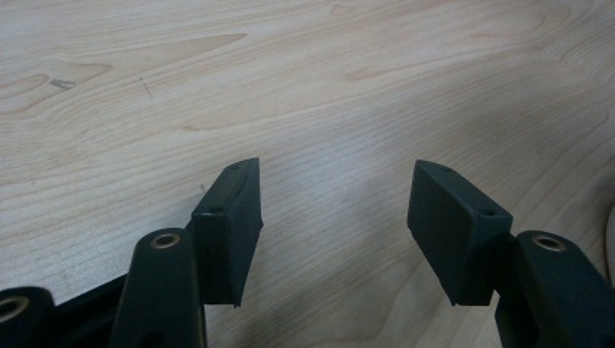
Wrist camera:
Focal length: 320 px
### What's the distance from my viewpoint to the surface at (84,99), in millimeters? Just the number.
139

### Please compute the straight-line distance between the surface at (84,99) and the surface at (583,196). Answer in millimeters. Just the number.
246

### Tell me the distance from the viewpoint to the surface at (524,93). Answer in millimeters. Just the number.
199

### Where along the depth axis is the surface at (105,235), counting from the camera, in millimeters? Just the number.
111

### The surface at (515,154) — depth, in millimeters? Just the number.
168

